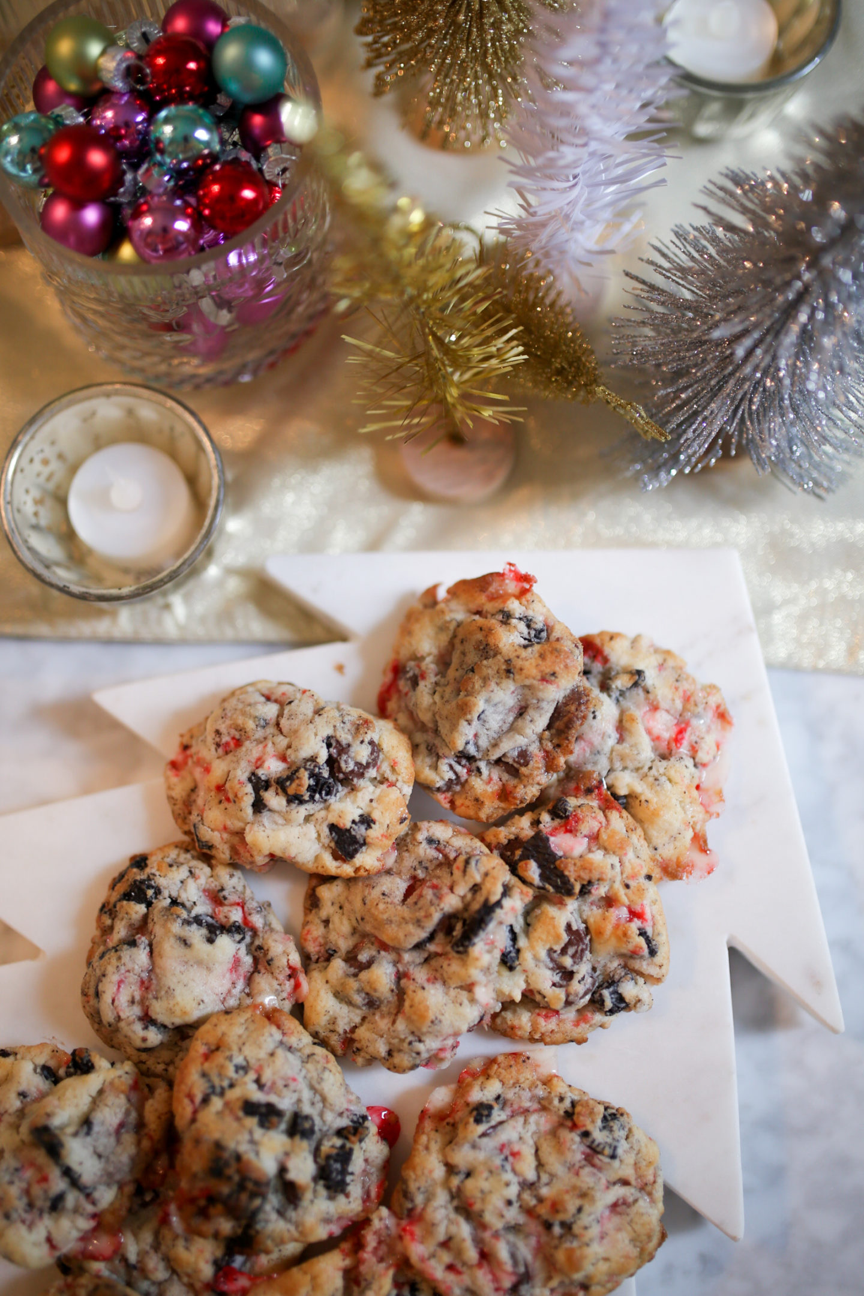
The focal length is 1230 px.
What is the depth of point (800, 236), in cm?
30.3
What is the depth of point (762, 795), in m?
0.369
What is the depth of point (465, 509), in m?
0.414
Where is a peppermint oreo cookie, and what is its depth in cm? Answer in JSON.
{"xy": [579, 919], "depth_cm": 32.5}
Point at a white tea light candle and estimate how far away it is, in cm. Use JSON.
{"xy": [132, 506], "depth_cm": 38.3}
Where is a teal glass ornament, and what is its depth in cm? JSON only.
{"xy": [249, 63], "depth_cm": 34.1}
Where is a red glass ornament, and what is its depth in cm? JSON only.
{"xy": [82, 164], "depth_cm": 33.4}
